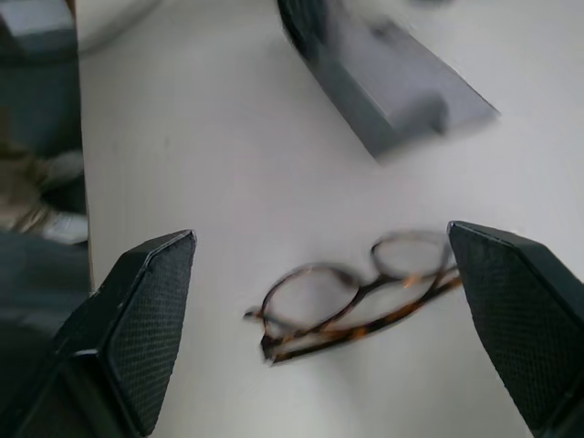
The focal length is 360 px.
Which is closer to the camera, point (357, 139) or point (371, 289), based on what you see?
point (371, 289)

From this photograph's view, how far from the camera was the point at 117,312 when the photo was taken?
0.060 m

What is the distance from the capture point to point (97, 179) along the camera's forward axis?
24.4cm

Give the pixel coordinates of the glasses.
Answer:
(351, 297)

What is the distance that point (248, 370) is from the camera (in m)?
0.173

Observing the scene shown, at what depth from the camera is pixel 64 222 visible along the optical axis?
39.15 inches

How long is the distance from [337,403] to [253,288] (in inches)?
2.82

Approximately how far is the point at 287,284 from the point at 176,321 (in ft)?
0.399

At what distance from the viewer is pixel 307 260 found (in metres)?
0.209

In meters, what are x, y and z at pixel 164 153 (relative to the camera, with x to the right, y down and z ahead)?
(-0.088, -0.046, 0.258)

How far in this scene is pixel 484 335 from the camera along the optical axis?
3.34 inches

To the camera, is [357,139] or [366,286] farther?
[357,139]

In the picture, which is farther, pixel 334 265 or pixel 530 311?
pixel 334 265

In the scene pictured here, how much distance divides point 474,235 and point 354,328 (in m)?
0.111

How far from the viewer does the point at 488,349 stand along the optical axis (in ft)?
0.271

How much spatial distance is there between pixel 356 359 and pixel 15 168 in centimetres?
111.0

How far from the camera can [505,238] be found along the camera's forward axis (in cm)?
7.8

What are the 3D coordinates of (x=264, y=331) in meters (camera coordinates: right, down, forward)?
(-0.012, 0.059, 0.186)
